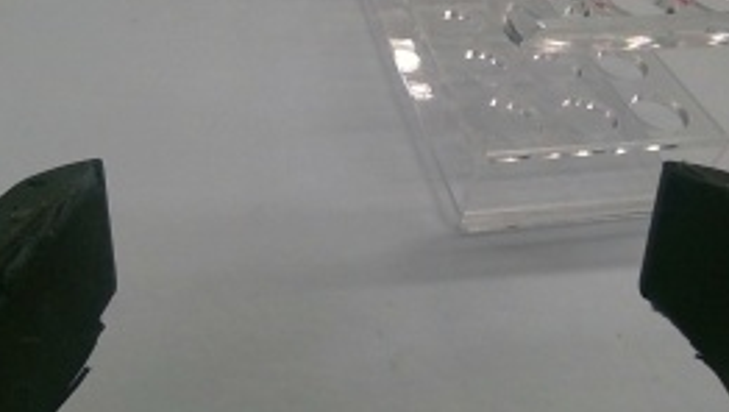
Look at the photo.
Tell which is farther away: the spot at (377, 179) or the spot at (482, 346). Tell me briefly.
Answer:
the spot at (377, 179)
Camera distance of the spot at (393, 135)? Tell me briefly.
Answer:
Somewhere near 21.9 centimetres.
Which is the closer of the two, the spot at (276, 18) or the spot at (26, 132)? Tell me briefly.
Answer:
The spot at (26, 132), it seems.
